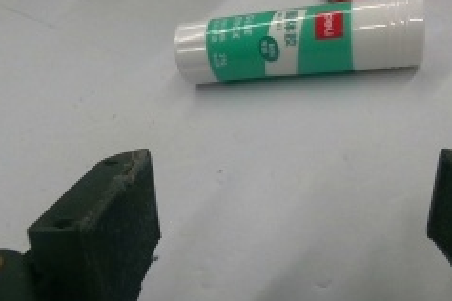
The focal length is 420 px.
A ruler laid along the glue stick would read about 4 inches.
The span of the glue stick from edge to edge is 1 inch.
